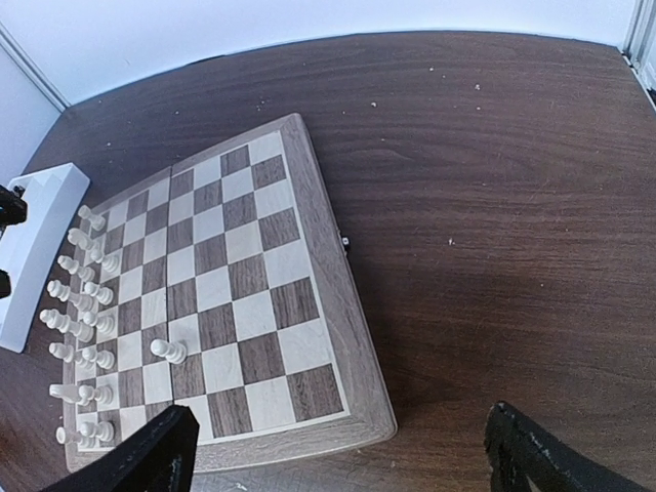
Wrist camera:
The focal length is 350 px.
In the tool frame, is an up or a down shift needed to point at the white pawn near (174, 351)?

down

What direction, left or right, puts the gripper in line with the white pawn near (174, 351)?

left

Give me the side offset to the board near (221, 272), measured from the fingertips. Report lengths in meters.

0.086 m left

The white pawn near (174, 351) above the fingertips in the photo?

yes

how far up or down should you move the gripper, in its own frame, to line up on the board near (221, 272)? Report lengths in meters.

0.034 m down

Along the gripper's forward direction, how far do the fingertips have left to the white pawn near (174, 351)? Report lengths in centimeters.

10.7 cm

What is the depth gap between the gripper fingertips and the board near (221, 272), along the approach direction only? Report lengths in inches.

6.3 in

